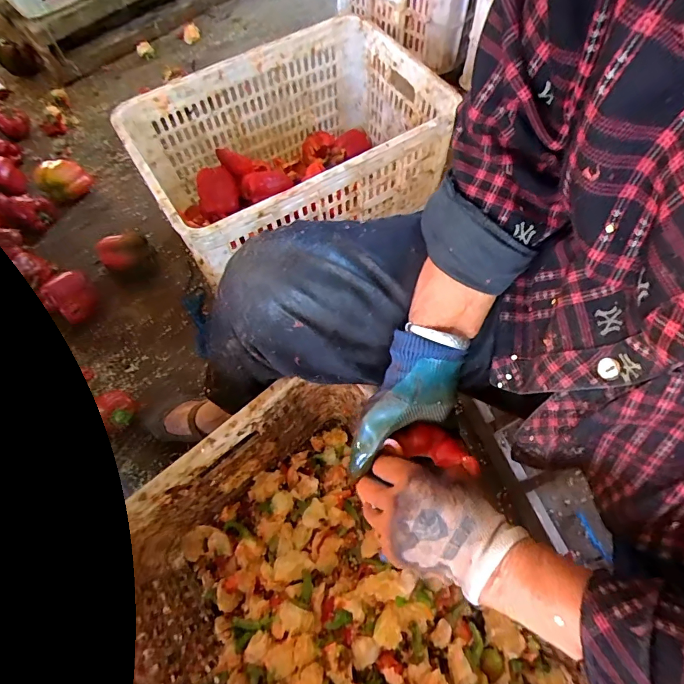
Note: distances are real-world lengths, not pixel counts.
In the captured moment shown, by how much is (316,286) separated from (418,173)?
1.707 feet

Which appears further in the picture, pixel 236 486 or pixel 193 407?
pixel 193 407

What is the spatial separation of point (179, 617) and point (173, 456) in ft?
0.923

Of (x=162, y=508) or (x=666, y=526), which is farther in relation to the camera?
(x=162, y=508)

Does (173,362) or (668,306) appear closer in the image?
(668,306)

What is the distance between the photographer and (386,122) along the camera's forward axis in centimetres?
92.1

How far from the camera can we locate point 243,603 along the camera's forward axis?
0.591m

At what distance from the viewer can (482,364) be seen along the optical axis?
1.310 ft

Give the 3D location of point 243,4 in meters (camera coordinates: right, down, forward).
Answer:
(-0.311, -1.064, 1.325)

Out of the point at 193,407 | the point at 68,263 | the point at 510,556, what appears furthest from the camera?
the point at 68,263

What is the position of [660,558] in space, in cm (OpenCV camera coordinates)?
(24.7, 16.8, 32.7)

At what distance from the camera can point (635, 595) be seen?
26.5cm

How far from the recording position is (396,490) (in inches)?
13.74

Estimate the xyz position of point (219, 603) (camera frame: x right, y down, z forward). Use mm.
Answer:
(-168, 360, 578)

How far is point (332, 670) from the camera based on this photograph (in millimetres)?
494

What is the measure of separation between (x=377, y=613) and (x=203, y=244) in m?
0.553

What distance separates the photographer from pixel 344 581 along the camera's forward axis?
575 millimetres

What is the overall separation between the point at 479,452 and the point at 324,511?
11.62 inches

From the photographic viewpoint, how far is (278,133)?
941mm

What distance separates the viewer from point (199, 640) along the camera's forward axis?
1.775ft

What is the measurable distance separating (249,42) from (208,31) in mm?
121

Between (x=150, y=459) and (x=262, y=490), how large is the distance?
246 mm

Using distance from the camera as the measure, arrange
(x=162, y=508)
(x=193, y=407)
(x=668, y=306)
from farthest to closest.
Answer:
(x=193, y=407), (x=162, y=508), (x=668, y=306)
